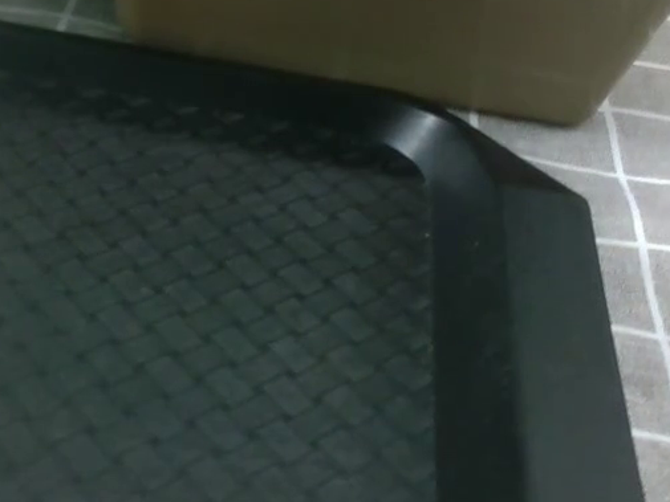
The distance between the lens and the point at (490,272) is 31 cm.
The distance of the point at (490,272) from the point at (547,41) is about 10 cm.
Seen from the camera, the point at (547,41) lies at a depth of 38 cm.
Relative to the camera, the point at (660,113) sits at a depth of 44 cm.
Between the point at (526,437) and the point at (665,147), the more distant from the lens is the point at (665,147).
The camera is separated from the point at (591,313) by 30 cm.
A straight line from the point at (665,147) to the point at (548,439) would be 19 cm long.
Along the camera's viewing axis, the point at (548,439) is 26 cm out.
